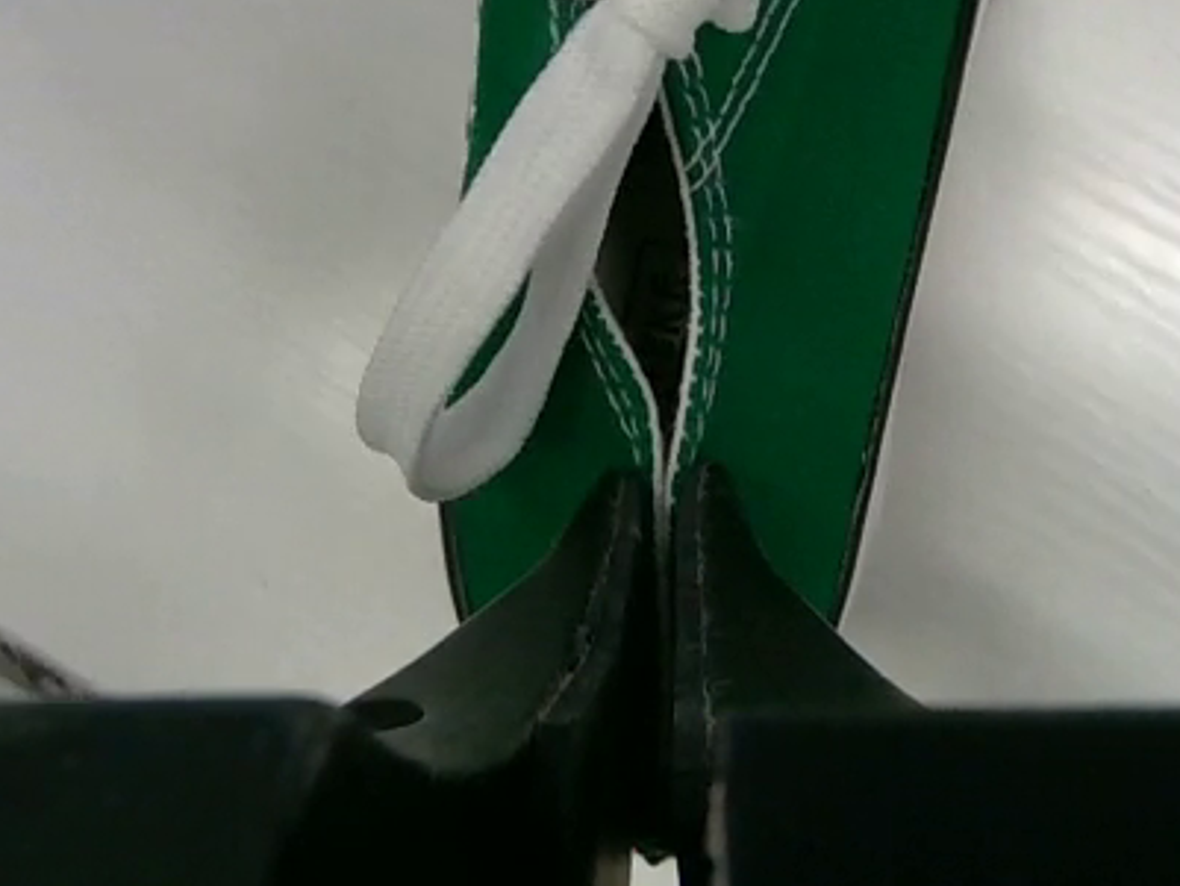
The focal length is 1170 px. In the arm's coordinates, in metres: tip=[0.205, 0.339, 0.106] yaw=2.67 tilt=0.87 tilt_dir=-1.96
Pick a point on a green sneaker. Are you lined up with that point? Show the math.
Green sneaker: at (766, 72)
Where the gripper would land if lowered straight down: (722, 439)
Offset right in the image: about 0.013 m
Offset up in the image: about 0.056 m
Image right, in the arm's axes = (cos(yaw), sin(yaw)) = (cos(2.67), sin(2.67)) = (-0.891, 0.454)
Image up, in the arm's axes = (-sin(yaw), cos(yaw)) = (-0.454, -0.891)
Move = offset right * image right + offset up * image up = 0.013 * (-0.891, 0.454) + 0.056 * (-0.454, -0.891) = (-0.037, -0.044) m
Goal = tip + move = (0.205, 0.339) + (-0.037, -0.044) = (0.168, 0.295) m
Distance to move = sqrt((-0.037)^2 + (-0.044)^2) = 0.057 m
Lined up (within 0.02 m)? 0.057 >= 0.02, so no
